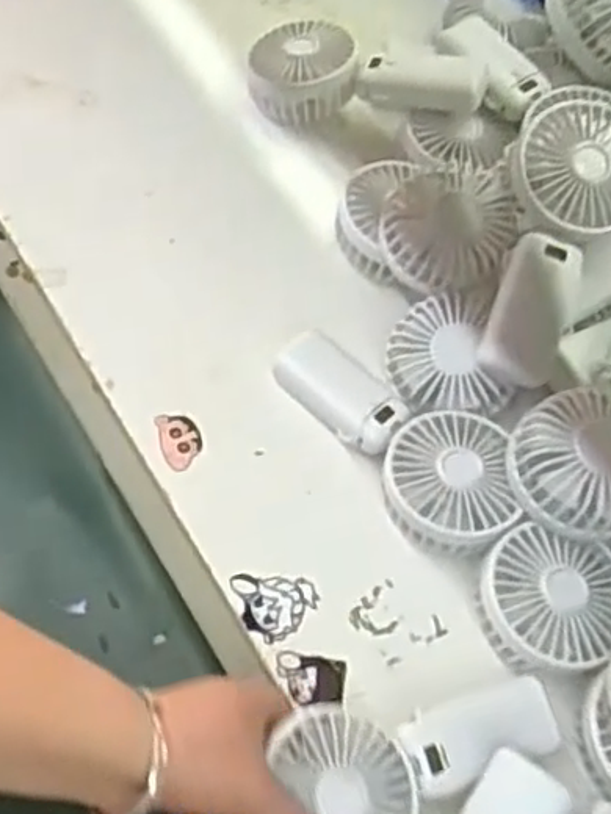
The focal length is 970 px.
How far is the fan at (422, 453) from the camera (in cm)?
62.1
